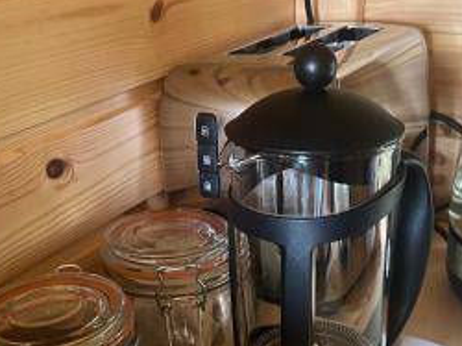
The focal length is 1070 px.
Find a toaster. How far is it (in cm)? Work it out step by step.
Pixel: (272, 71)
Opposite edges: (159, 113), (425, 50)
Size in the image = sqrt((425 - 159)^2 + (113 - 50)^2) = 273 px
Actual size ≈ 20.1 cm
Depth = focal length * actual size / size in the image = 1070 * 20.1 / 273 = 78.8 cm
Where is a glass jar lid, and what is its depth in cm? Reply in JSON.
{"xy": [48, 326], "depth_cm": 58.0}
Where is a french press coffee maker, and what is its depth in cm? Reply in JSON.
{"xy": [318, 254], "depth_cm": 60.2}
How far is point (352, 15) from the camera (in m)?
0.949
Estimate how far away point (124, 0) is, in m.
0.715
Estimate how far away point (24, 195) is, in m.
0.670
